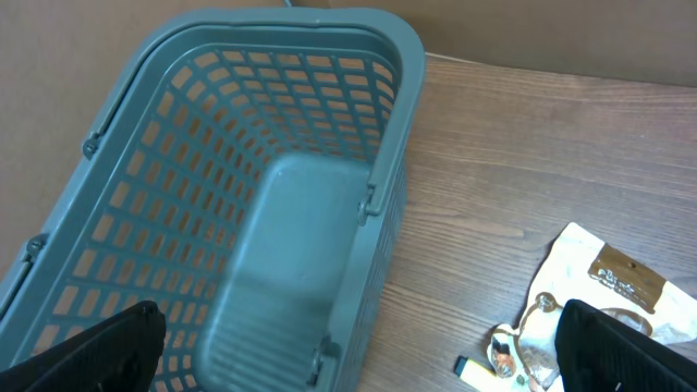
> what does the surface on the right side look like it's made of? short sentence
It looks like wood or a wood-grain laminate.
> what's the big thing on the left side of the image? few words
an empty blue-grey basket
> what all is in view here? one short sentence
An empty blue-grey basket, a crumpled white and brown wrapper, a small object with a dark end, a wood-look surface, brown panels and two black gripper fingers.
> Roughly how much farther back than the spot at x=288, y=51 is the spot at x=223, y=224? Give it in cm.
16.6
